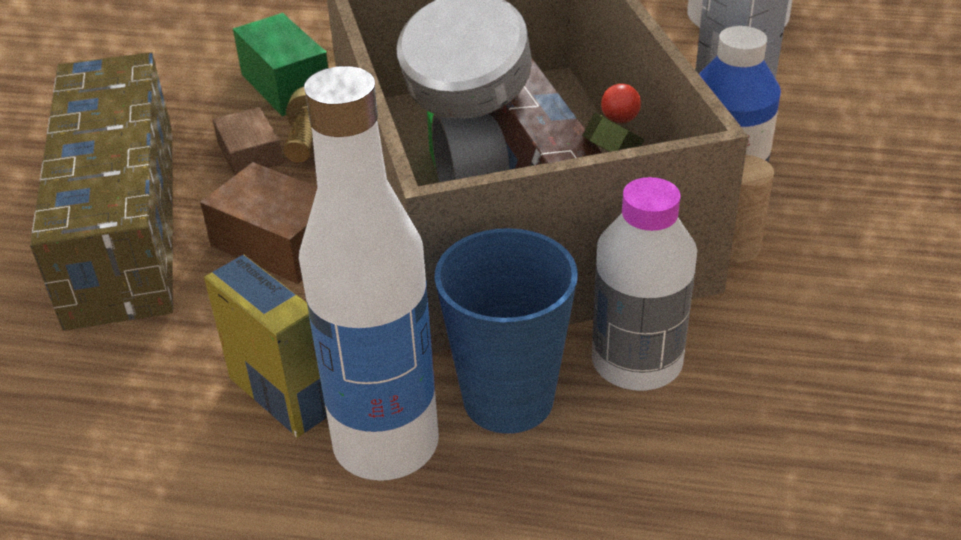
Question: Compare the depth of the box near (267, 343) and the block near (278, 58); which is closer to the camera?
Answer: The box.

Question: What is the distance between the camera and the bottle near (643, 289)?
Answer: 59.9 cm.

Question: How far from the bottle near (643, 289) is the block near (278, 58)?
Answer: 40.6 cm.

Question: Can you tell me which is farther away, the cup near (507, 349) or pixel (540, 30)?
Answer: Pixel (540, 30).

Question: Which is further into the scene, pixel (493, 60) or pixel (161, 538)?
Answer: Pixel (493, 60).

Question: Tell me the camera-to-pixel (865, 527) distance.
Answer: 57.3 cm.

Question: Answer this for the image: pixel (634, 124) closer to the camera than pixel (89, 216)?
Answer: No.

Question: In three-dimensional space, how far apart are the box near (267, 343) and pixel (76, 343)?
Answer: 17.3 cm.

